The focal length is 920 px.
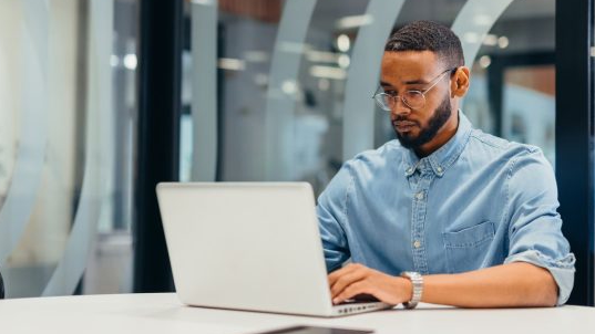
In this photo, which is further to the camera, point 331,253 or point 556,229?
point 331,253

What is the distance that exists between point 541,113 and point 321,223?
36.3 inches

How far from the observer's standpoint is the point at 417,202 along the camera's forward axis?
2.50 metres

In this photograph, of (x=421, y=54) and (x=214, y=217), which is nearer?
(x=214, y=217)

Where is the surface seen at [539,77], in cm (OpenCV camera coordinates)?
(83, -31, 315)

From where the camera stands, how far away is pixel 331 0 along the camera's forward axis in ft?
11.7

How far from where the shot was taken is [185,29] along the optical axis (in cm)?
402

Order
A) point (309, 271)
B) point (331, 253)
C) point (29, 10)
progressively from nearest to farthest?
point (309, 271)
point (331, 253)
point (29, 10)

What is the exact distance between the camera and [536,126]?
10.1 ft

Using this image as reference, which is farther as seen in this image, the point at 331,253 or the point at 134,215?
the point at 134,215

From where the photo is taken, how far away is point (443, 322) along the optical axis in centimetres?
184

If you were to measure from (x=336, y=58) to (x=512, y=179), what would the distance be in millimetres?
1274

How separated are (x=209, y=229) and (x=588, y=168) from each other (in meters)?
1.49

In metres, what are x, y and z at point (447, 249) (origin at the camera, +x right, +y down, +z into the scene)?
(0.40, 0.22, 2.46)

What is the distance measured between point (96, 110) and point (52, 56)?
31cm

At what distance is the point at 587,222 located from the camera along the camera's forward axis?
296 centimetres

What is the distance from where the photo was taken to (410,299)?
6.63 feet

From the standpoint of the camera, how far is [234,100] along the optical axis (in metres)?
3.84

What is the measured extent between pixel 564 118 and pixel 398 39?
761 mm

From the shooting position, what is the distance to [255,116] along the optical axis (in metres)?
3.77

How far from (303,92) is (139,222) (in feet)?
3.32

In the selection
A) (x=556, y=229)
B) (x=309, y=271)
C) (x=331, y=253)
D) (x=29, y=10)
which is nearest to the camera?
(x=309, y=271)

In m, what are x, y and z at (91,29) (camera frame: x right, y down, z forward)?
(-0.87, -0.58, 3.87)
